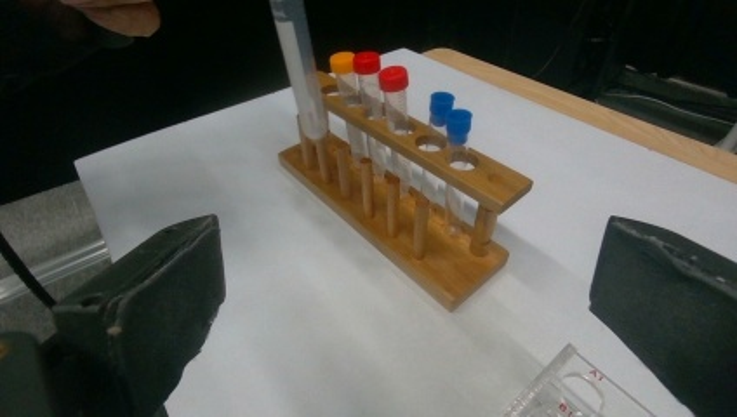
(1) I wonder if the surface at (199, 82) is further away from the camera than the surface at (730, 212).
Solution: Yes.
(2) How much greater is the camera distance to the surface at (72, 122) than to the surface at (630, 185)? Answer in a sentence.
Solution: Relative to the surface at (630, 185), the surface at (72, 122) is further back by 68 cm.
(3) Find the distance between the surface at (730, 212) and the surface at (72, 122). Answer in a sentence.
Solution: The direct distance between the surface at (730, 212) and the surface at (72, 122) works out to 137 cm.
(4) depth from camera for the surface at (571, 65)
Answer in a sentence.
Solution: The surface at (571, 65) has a depth from the camera of 149 cm.
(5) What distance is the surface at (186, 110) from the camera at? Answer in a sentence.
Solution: The surface at (186, 110) lies at roughly 108 cm from the camera.
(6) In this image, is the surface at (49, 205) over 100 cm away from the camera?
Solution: Yes.
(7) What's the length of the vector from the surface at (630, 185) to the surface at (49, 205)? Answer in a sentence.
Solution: As the crow flies, the surface at (630, 185) to the surface at (49, 205) is 174 cm.
